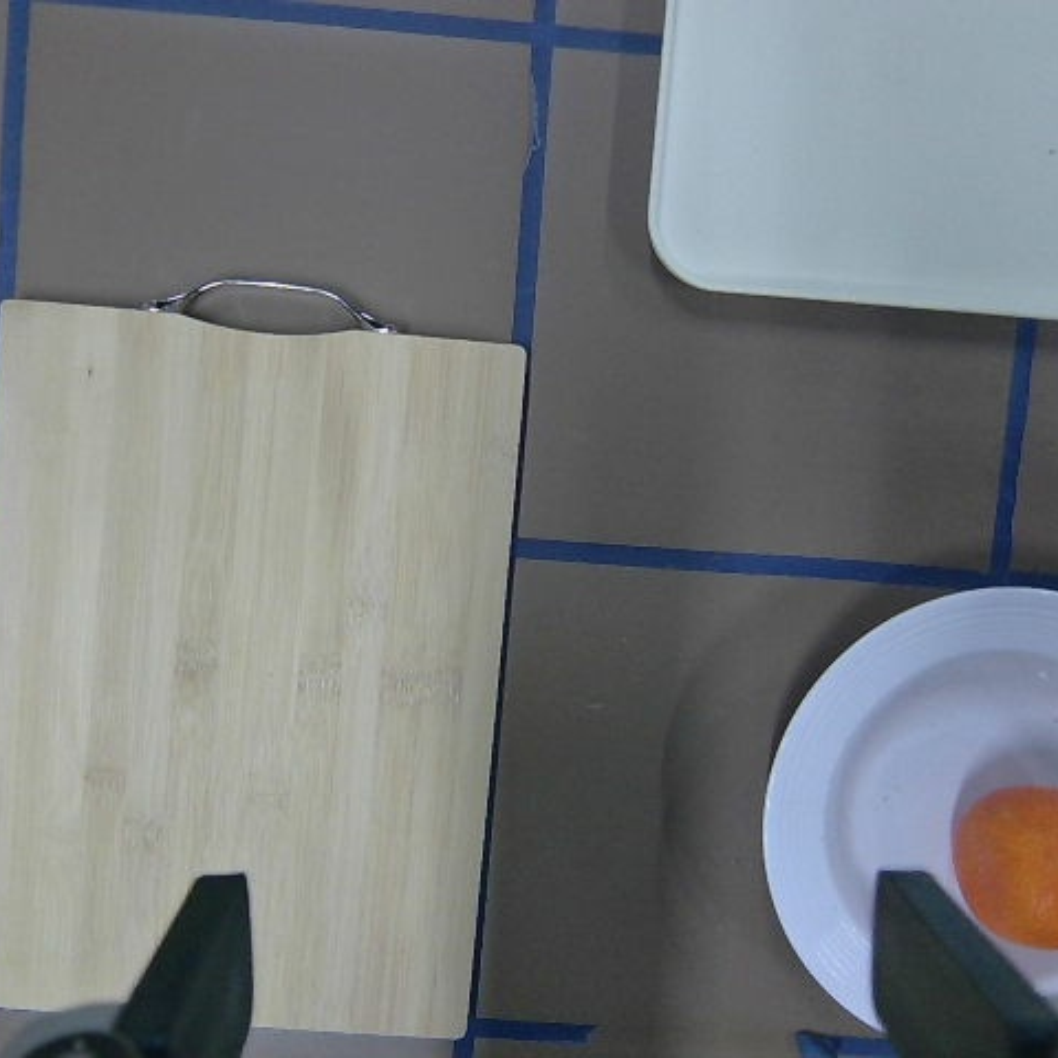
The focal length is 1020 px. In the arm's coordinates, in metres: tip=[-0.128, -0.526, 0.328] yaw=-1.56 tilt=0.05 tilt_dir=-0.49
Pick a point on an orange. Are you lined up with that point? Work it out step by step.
Orange: at (1052, 871)
Where the gripper would land: (484, 613)
Gap right in the image ≈ 0.241 m
Gap up in the image ≈ -0.109 m
Image right, in the arm's axes = (cos(yaw), sin(yaw)) = (cos(-1.56), sin(-1.56)) = (0.011, -1.000)
Image up, in the arm's axes = (-sin(yaw), cos(yaw)) = (1.000, 0.011)
Move = gap right × image right + gap up × image up = 0.241 × (0.011, -1.000) + (-0.109) × (1.000, 0.011) = (-0.106, -0.242) m
Goal = tip + move = (-0.128, -0.526) + (-0.106, -0.242) = (-0.234, -0.768) m
Distance to move = √((-0.106)² + (-0.242)²) = 0.264 m
Lined up (within 0.02 m)? 0.264 ≥ 0.02, so no
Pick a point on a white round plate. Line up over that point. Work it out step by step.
White round plate: at (988, 688)
Where the gripper would land: (484, 613)
Gap right in the image ≈ 0.240 m
Gap up in the image ≈ -0.041 m
Image right, in the arm's axes = (cos(yaw), sin(yaw)) = (cos(-1.56), sin(-1.56)) = (0.011, -1.000)
Image up, in the arm's axes = (-sin(yaw), cos(yaw)) = (1.000, 0.011)
Move = gap right × image right + gap up × image up = 0.240 × (0.011, -1.000) + (-0.041) × (1.000, 0.011) = (-0.038, -0.240) m
Goal = tip + move = (-0.128, -0.526) + (-0.038, -0.240) = (-0.166, -0.766) m
Distance to move = √((-0.038)² + (-0.240)²) = 0.243 m
Already lined up (within 0.02 m)? 0.243 ≥ 0.02, so no
